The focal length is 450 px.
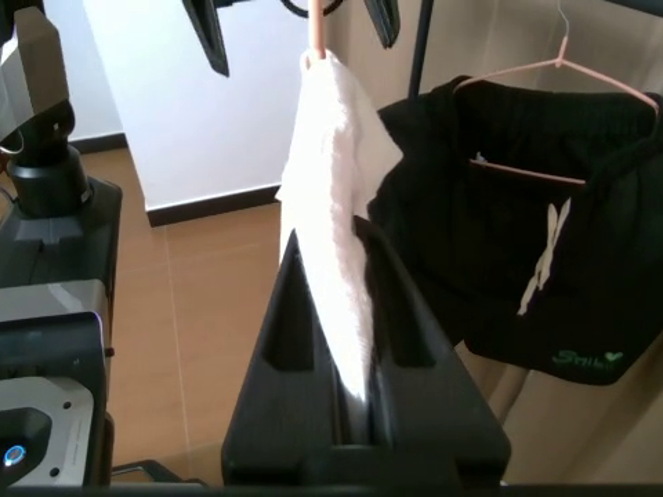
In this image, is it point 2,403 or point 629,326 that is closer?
point 2,403

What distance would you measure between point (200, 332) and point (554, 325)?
1.163 metres

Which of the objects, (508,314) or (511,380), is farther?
(511,380)

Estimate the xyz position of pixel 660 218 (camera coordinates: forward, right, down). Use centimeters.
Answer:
(52.0, 37.3, -3.4)

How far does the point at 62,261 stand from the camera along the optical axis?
51.6 centimetres

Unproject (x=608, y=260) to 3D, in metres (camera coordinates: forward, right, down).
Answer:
(0.564, 0.341, 0.015)

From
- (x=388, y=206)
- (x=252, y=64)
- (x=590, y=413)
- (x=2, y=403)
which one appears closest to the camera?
(x=2, y=403)

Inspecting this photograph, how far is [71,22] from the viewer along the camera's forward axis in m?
1.897

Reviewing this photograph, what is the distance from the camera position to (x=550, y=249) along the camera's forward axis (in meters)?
0.568

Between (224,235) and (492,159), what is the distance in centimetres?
148.1

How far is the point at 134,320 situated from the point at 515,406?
1.236 meters

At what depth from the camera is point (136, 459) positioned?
1.169m

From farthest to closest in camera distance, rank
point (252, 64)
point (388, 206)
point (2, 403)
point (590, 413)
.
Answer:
1. point (252, 64)
2. point (590, 413)
3. point (388, 206)
4. point (2, 403)

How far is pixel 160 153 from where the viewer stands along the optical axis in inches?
69.79

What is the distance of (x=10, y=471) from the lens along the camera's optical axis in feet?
1.159

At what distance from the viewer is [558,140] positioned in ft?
1.787

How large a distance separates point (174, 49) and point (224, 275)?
0.855 m

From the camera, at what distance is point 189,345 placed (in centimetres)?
146.2

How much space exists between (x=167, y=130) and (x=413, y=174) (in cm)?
141.2

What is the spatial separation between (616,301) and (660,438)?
0.270 metres

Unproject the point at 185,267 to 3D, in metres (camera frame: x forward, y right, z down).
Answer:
(1.748, -0.587, 0.075)

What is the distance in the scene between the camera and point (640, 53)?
1.834ft

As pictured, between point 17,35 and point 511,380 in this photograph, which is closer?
point 17,35
